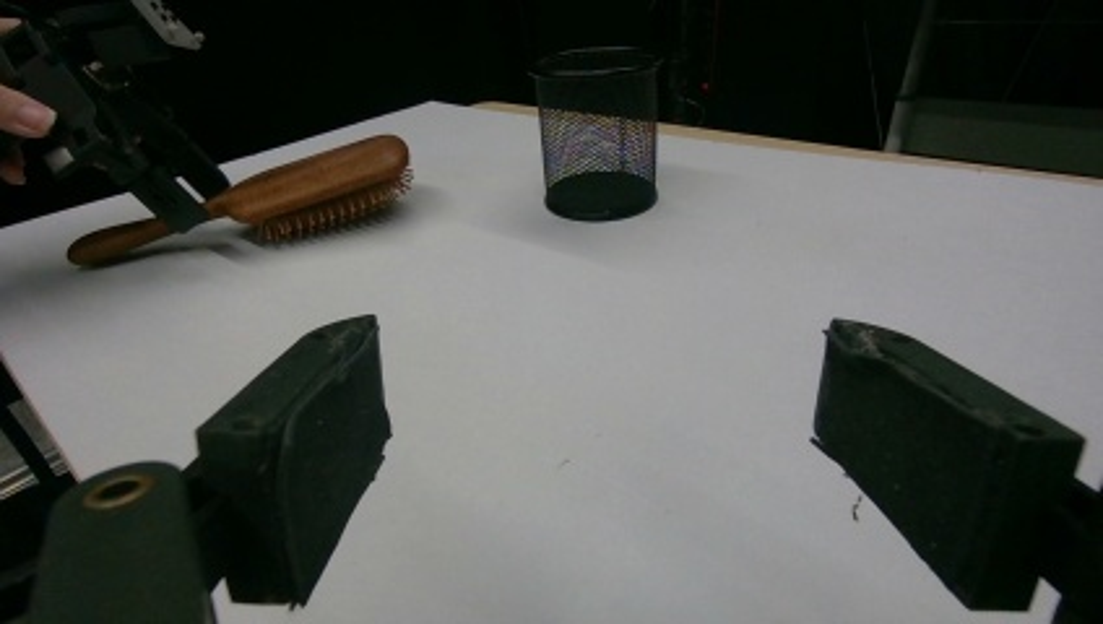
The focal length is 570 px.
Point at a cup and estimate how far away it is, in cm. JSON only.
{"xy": [594, 81], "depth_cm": 33.8}
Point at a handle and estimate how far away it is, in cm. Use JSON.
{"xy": [102, 245], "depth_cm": 39.0}
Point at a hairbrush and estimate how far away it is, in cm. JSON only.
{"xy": [323, 191], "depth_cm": 38.4}
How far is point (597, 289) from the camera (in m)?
0.31
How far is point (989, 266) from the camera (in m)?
0.30
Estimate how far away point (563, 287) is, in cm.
31.8
